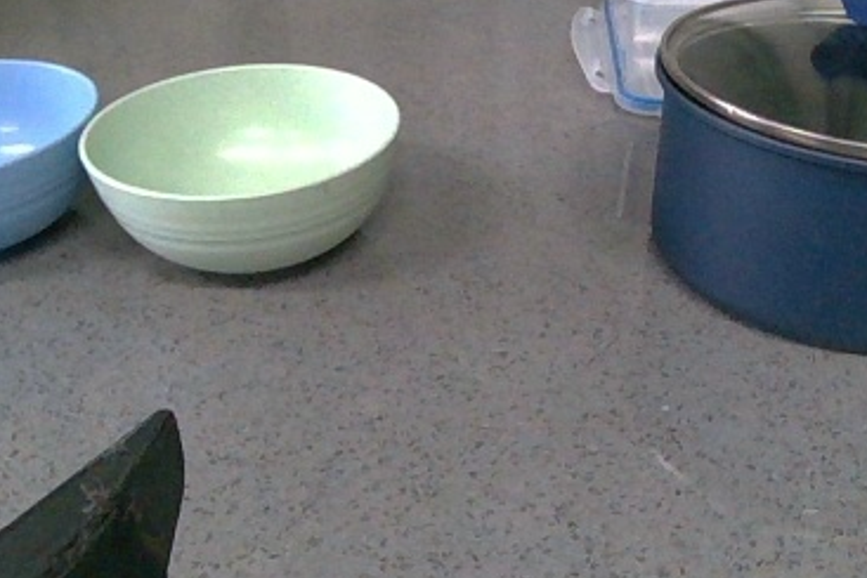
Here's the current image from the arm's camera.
Please tell me the depth of the green bowl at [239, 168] as seen from the camera. Round it. Reply in plain English.
Roughly 18 in.
Should you shift left or right to be lined up with the green bowl? Reply in plain English.
Left!
